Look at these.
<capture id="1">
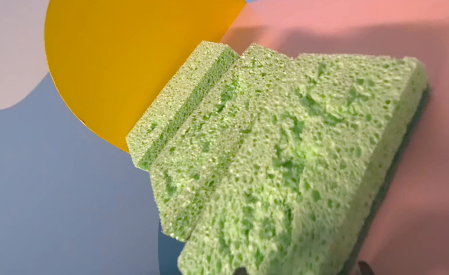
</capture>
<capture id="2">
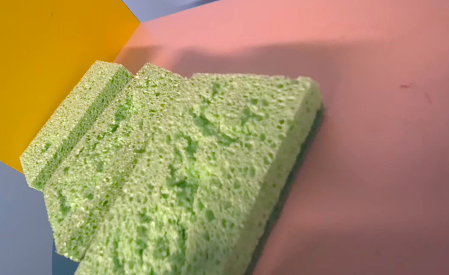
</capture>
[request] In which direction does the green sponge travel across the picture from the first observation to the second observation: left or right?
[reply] left
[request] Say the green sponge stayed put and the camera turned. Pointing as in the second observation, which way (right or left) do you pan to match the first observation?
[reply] left
